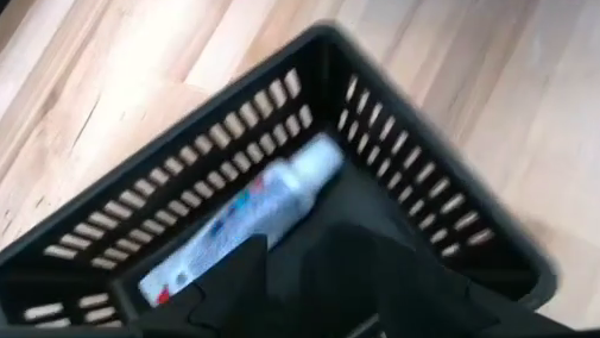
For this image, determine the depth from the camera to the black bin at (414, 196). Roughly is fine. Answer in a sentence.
It's roughly 6 inches from the lens.
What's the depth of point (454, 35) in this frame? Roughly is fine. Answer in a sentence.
It's roughly 8 inches from the lens.
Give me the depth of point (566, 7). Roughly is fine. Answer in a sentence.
Its depth is about 7 inches.
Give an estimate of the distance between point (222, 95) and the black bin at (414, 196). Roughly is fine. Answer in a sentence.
It comes to 3 inches.
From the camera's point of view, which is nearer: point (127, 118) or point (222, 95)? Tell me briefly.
Point (222, 95).
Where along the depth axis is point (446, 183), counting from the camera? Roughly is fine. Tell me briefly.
Looks like 5 inches.
